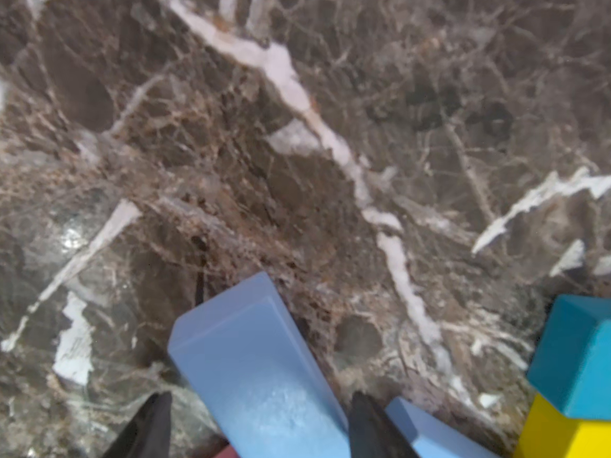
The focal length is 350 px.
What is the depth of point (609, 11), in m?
0.087
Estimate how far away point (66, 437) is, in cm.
10.9
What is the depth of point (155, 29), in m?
0.082
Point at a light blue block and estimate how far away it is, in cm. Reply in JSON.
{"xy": [238, 350], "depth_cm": 8.8}
